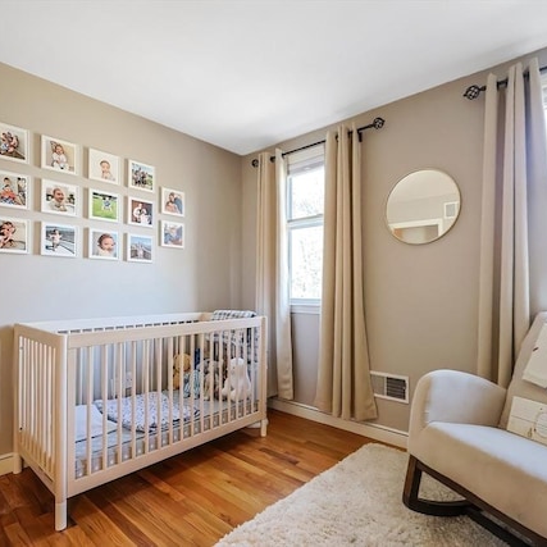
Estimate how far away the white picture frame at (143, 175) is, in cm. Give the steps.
Endpoints: (128, 159), (153, 192)
True span ≈ 31.0 cm
Span in pixels = √((153 − 128)² + (192 − 159)²) = 41 px
Focal length ≈ 340 px
Depth = focal length × true span ÷ span in pixels = 340 × 31.0 ÷ 41 = 257.1 cm
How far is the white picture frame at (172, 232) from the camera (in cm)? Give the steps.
Endpoints: (172, 221), (172, 248)
True span ≈ 22.0 cm
Span in pixels = 248 − 221 = 27 px
Depth = focal length × true span ÷ span in pixels = 340 × 22.0 ÷ 27 = 277.0 cm
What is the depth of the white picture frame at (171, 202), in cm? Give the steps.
Endpoints: (172, 188), (172, 215)
True span ≈ 22.0 cm
Span in pixels = 215 − 188 = 27 px
Depth = focal length × true span ÷ span in pixels = 340 × 22.0 ÷ 27 = 277.0 cm
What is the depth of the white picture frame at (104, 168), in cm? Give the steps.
Endpoints: (88, 148), (120, 184)
True span ≈ 33.5 cm
Span in pixels = √((120 − 88)² + (184 − 148)²) = 48 px
Depth = focal length × true span ÷ span in pixels = 340 × 33.5 ÷ 48 = 237.3 cm
